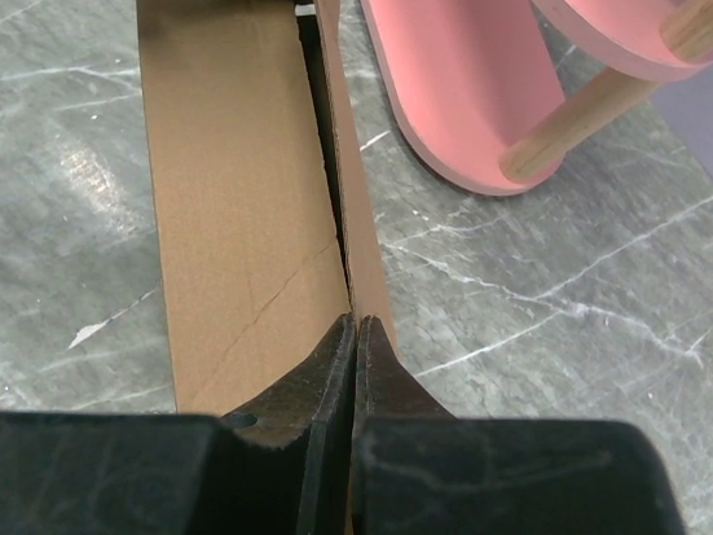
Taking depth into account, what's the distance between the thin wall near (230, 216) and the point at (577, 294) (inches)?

14.6

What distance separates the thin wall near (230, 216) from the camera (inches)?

7.2

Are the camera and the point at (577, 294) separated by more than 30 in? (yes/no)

no

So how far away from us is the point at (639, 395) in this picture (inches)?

17.6

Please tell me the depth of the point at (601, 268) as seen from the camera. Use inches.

18.6

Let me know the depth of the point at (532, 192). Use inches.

18.6

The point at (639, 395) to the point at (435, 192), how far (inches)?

10.3

